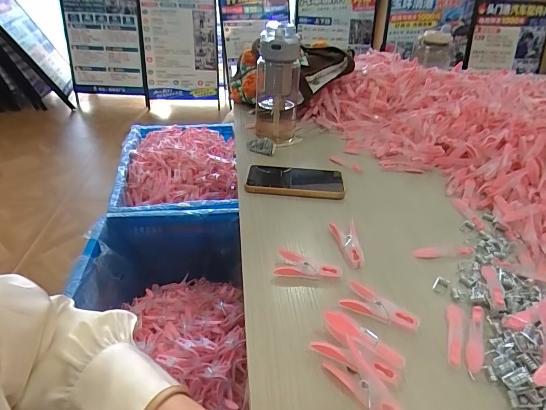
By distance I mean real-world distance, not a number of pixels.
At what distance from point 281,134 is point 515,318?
0.483 metres

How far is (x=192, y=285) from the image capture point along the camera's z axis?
113.4 cm

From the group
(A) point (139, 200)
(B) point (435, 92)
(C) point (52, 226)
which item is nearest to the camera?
(B) point (435, 92)

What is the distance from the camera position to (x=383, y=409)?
10.76 inches

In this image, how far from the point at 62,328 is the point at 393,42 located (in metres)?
2.728

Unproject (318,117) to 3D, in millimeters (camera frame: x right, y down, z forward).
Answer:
(105, -202, 795)

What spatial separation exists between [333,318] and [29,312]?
0.836 ft

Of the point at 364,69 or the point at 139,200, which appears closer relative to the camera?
the point at 364,69

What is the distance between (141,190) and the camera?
1183 millimetres

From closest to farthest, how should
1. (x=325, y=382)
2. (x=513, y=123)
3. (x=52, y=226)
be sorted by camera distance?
1. (x=325, y=382)
2. (x=513, y=123)
3. (x=52, y=226)

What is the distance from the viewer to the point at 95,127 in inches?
100.53

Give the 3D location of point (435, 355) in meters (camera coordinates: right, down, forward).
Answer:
(0.154, 0.142, 0.324)

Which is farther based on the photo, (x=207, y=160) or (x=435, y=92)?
(x=207, y=160)

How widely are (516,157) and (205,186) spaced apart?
2.880 ft

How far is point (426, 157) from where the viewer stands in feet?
2.079

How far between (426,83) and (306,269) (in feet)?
2.037

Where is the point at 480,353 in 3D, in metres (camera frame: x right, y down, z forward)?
(0.196, 0.140, 0.324)

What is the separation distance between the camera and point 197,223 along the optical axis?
1.042 m

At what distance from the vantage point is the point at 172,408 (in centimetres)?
24.4

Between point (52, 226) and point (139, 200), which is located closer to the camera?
point (139, 200)

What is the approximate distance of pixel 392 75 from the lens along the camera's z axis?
872 millimetres

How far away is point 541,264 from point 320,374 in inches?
12.85

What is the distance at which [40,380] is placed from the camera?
276 millimetres
